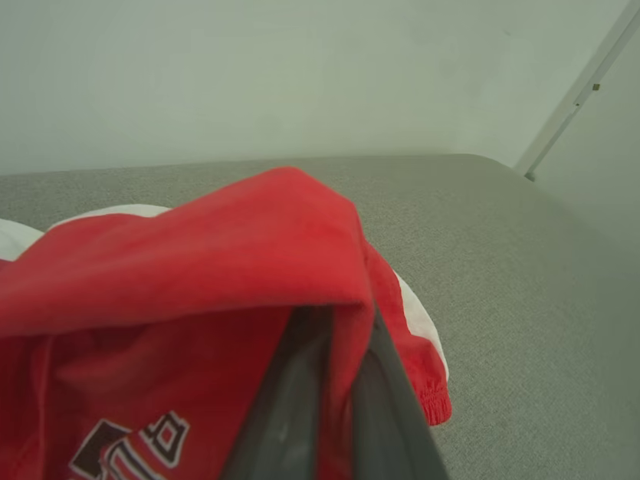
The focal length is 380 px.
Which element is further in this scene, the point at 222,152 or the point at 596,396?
the point at 222,152

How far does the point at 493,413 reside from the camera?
231 mm

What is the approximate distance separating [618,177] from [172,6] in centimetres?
97.2

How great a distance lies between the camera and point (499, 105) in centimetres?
71.3

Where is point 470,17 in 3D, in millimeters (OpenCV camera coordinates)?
(216, -320, 534)

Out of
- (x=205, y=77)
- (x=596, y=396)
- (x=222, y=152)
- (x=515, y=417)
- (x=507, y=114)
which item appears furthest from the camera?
(x=507, y=114)

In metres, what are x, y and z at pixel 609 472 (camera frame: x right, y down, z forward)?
(0.194, 0.156, 0.222)

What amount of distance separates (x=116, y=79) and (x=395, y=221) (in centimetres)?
29.8

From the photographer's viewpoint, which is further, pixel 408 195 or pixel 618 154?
pixel 618 154

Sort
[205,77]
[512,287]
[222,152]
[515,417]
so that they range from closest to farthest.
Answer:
[515,417] → [512,287] → [205,77] → [222,152]

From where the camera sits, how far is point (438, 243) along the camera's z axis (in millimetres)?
367

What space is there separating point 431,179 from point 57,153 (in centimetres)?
41.5

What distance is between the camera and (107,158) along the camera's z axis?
0.416 meters

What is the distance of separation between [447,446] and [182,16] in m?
0.415

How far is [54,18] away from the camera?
31.9 cm

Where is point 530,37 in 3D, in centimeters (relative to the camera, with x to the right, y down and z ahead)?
(35.8, -34.7, 62.3)

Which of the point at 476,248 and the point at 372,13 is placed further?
the point at 372,13

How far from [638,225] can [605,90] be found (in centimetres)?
32.9

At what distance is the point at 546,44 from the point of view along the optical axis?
662mm

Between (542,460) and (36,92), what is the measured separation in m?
0.487

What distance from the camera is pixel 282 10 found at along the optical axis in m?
0.407

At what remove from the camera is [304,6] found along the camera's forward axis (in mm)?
416

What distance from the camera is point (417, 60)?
53.9cm
